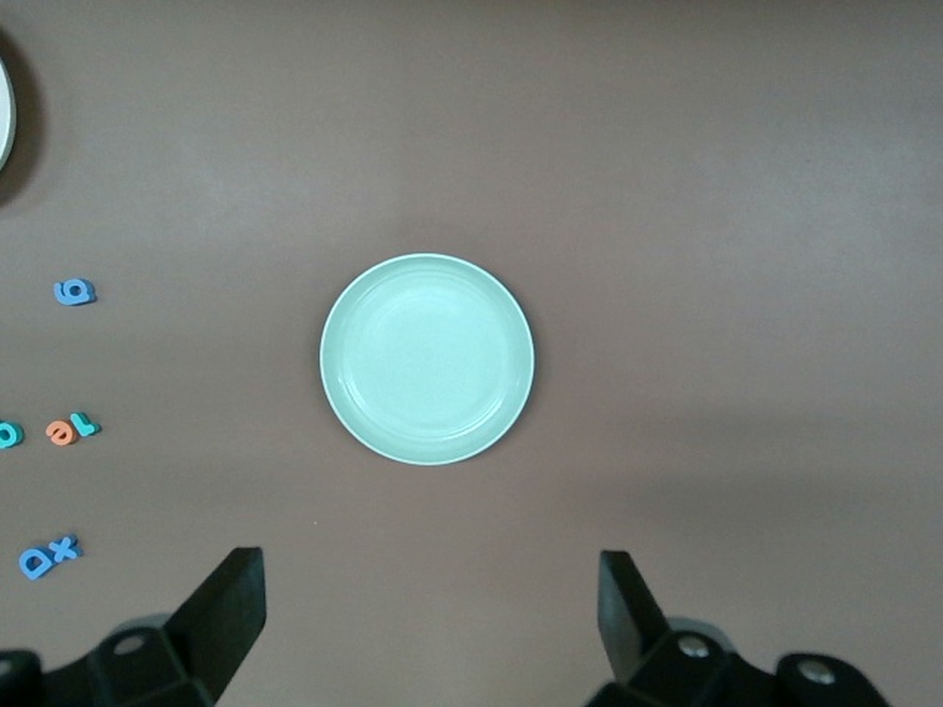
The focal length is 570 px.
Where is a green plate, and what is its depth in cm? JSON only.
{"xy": [428, 345], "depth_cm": 54.4}
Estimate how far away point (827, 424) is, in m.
0.546
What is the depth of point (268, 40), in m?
0.519
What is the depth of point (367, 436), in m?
0.545
